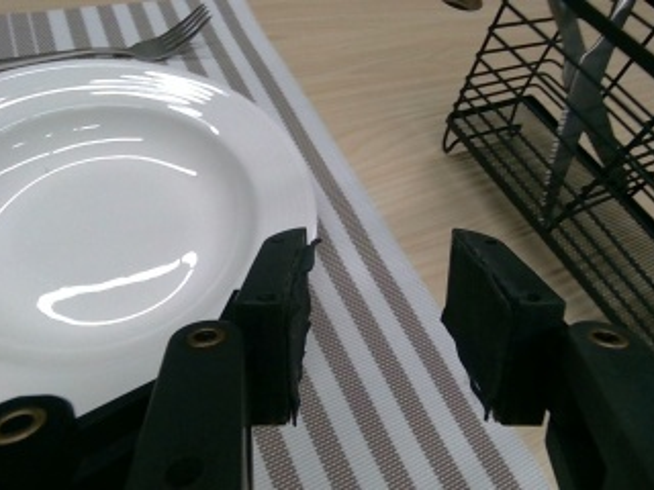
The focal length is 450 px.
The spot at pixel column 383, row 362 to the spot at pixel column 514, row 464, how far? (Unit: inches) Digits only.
3.0
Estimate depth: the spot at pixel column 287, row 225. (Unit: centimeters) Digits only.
22.3
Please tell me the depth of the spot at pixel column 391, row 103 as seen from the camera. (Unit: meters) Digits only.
0.335
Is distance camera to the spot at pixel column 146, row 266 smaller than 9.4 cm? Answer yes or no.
no
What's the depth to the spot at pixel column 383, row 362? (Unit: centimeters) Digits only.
22.4
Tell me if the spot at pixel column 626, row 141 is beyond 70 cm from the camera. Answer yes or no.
no
